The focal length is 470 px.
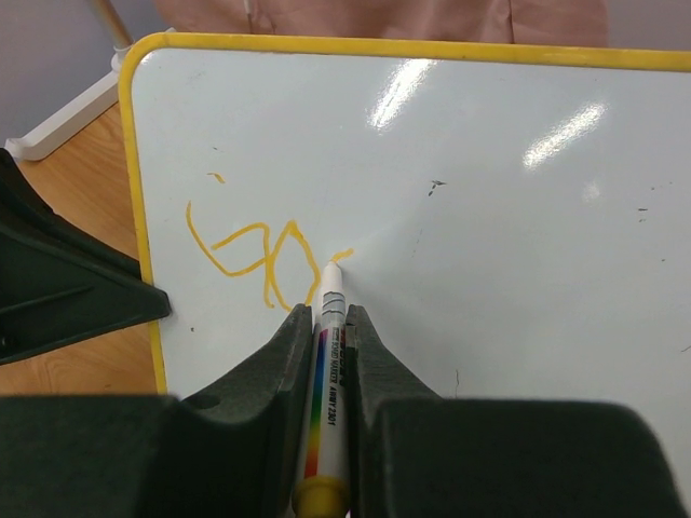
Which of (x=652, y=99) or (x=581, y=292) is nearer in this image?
(x=652, y=99)

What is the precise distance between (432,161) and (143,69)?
0.119m

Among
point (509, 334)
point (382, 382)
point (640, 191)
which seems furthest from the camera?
point (509, 334)

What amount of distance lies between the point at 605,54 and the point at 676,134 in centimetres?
3.2

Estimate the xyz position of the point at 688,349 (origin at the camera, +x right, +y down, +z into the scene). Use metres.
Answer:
(0.117, 0.031, 0.156)

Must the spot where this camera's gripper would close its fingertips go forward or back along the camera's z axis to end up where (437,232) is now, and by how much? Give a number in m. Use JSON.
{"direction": "forward", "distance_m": 0.025}

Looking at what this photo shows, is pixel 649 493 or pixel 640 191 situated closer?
pixel 649 493

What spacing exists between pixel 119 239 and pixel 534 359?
41.4 cm

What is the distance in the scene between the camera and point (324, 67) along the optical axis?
16.7 centimetres

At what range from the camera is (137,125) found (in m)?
0.192

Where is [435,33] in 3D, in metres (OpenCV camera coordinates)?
(0.050, -0.126, 0.256)

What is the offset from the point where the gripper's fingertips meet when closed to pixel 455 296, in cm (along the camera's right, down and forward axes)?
(4.7, -0.4, 3.2)

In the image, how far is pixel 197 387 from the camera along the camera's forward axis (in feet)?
0.807

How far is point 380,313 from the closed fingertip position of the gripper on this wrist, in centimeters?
5.1

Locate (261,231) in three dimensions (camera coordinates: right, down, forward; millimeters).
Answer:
(-36, -12, 199)

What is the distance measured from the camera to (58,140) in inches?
21.58

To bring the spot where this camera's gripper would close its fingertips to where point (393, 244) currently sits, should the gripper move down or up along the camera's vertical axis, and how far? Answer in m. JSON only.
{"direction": "up", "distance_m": 0.024}

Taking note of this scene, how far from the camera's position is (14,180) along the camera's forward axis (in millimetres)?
226

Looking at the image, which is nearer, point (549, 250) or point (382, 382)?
point (382, 382)

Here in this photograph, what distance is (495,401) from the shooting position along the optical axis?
0.035 metres

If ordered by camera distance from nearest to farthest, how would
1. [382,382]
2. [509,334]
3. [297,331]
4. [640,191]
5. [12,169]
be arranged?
[382,382] → [297,331] → [640,191] → [509,334] → [12,169]

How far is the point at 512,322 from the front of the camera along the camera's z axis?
17.6 centimetres

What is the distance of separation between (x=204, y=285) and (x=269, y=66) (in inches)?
4.05

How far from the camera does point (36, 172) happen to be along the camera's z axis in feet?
1.753

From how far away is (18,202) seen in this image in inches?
8.65

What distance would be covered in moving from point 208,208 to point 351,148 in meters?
0.070

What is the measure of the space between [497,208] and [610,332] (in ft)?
0.197
